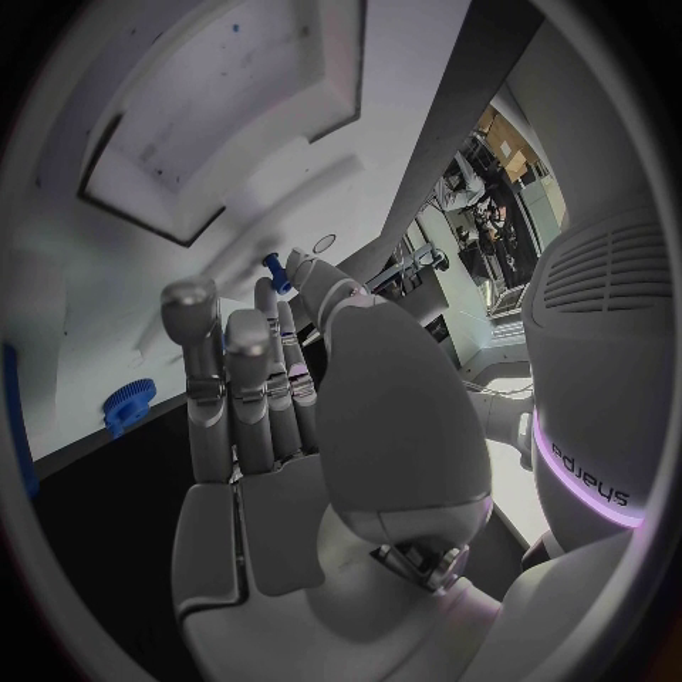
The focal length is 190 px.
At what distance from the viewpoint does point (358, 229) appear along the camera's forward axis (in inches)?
7.10

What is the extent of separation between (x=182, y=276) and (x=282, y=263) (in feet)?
0.24

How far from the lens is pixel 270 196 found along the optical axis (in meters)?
0.08

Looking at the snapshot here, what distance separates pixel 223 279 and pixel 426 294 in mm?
1510

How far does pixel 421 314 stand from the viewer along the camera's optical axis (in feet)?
4.56

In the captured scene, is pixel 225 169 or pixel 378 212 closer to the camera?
pixel 225 169

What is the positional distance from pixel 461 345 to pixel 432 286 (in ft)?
6.89

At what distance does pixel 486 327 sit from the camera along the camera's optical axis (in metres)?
2.73

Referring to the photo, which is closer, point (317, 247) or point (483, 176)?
point (317, 247)

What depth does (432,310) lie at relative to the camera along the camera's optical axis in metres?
1.37

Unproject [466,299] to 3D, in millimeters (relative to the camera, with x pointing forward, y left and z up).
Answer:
(2702, -2153, 548)

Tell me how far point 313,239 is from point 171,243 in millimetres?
96

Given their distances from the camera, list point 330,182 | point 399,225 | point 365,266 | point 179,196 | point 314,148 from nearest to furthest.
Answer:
point 179,196, point 314,148, point 330,182, point 399,225, point 365,266

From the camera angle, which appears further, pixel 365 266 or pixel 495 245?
pixel 495 245

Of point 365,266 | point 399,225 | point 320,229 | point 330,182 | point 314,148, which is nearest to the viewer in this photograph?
point 314,148

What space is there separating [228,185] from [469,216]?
287.1 cm

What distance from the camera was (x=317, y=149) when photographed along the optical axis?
70 millimetres

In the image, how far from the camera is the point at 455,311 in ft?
9.12

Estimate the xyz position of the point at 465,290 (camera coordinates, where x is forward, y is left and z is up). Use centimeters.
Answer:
(267.6, -211.2, 65.5)

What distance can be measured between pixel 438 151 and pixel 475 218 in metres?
2.60

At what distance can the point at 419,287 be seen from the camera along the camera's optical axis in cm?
139.0

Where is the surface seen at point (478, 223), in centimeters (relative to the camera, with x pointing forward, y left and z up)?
(182.1, -176.1, 116.3)

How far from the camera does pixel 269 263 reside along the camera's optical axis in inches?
4.49
